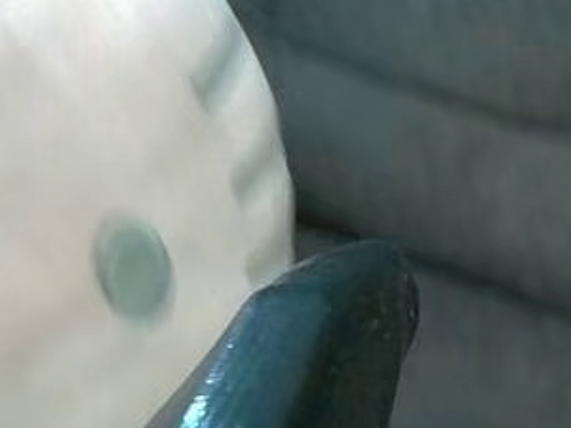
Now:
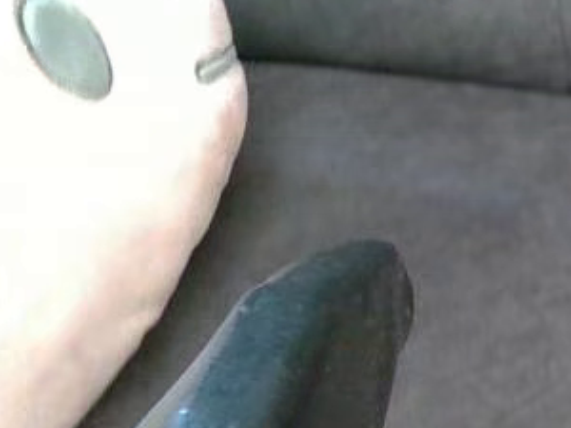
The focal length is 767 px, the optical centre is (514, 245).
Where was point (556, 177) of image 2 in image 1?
[554, 414]
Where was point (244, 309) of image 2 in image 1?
on the gripper
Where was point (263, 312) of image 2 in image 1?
on the gripper
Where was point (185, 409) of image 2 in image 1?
on the gripper
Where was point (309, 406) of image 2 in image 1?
on the gripper
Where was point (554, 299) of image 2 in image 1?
out of view
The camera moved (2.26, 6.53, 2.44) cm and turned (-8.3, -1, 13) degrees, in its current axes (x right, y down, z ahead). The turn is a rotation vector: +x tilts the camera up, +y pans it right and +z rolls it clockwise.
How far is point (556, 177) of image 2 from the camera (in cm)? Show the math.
Match in image 1: (554, 414)
Lens distortion: small
With the camera's turn undone = (554, 414) rotated by (8.3, 1, -13) degrees = (590, 287)
Parallax in y = 287 - 177 = 110 px
Pixels from centre = 287 - 245 = 42 px
Depth = (focal length * move down - pixels from centre * move ahead) / parallax = (767 * 6.53 - 42 * 2.44) / 110 = (5008.51 - 102.48) / 110 = 4906.03 / 110 = 44.6 cm
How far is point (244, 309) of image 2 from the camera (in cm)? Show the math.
Match in image 1: it moves with the camera, so can't triangulate
Estimated depth ~ 7.3 cm
